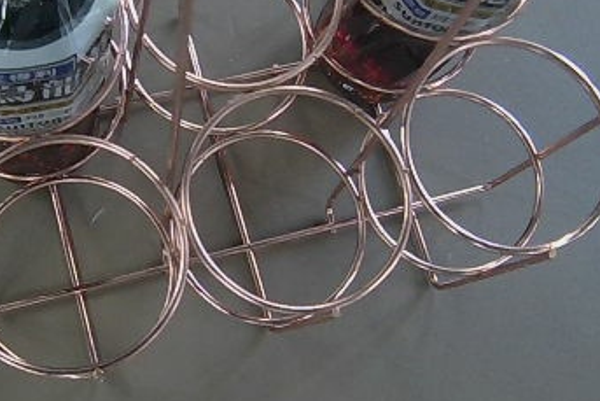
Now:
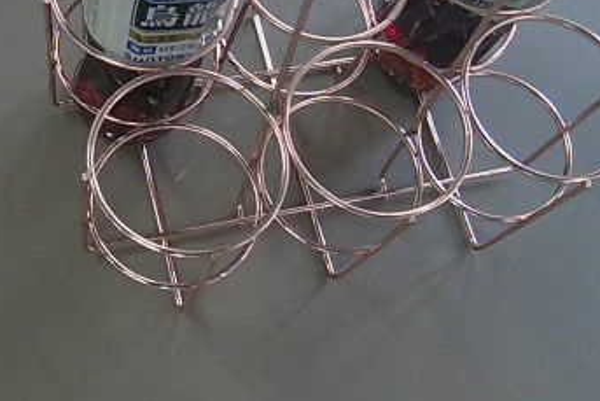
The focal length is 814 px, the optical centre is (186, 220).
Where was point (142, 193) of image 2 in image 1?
[55, 238]
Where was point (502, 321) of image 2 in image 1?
[466, 368]
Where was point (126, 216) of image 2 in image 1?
[35, 267]
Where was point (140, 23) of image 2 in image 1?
out of view
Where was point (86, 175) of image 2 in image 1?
out of view
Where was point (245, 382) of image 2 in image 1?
out of view
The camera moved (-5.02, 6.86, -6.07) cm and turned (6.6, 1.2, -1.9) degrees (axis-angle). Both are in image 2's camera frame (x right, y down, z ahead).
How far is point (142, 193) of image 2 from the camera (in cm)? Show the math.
In image 1: (55, 238)
Lens distortion: small
With the camera's turn undone = (55, 238) rotated by (-6.6, -1.2, 1.9) degrees = (34, 328)
Shift in y = 328 - 193 = 135 px
Pixels from centre = 328 - 220 = 108 px
Depth = (focal length * move down - pixels from centre * move ahead) / shift = (814 * 6.86 - 108 * (-6.07)) / 135 = (5584.04 - (-655.56)) / 135 = 6239.6 / 135 = 46.2 cm
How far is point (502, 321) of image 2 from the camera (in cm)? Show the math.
In image 1: (466, 368)
Lens distortion: small
With the camera's turn undone = (466, 368) rotated by (-6.6, -1.2, 1.9) degrees = (448, 475)
Shift in y = 475 - 321 = 154 px
Pixels from centre = 475 - 220 = 255 px
Depth = (focal length * move down - pixels from centre * move ahead) / shift = (814 * 6.86 - 255 * (-6.07)) / 154 = (5584.04 - (-1547.85)) / 154 = 7131.89 / 154 = 46.3 cm
